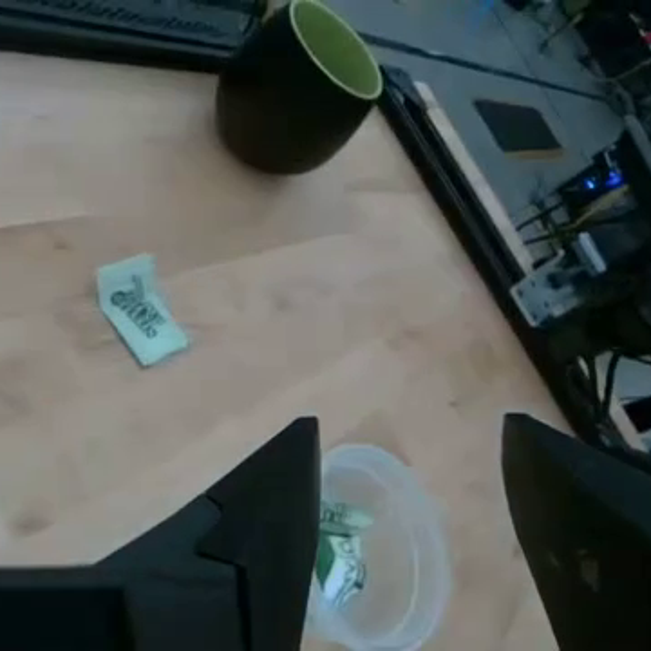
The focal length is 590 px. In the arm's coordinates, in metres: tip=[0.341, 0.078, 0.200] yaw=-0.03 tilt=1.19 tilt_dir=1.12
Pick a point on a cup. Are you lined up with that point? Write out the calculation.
Cup: pixel (367, 545)
Spot straight below the gripper: (11, 610)
Error right in the picture ≈ 0.188 m
Error up in the picture ≈ 0.067 m
Picture right, in the arm's axes = (cos(yaw), sin(yaw)) = (cos(-0.03), sin(-0.03)) = (1.000, -0.030)
Picture up, in the arm's axes = (-sin(yaw), cos(yaw)) = (0.030, 1.000)
Move = error right · picture right + error up · picture up = 0.188 · (1.000, -0.030) + 0.067 · (0.030, 1.000) = (0.190, 0.061) m
Target = tip + move = (0.341, 0.078) + (0.190, 0.061) = (0.531, 0.139) m
Length of the move = √(0.190² + 0.061²) = 0.200 m
Lined up (within 0.02 m)? 0.200 ≥ 0.02, so no
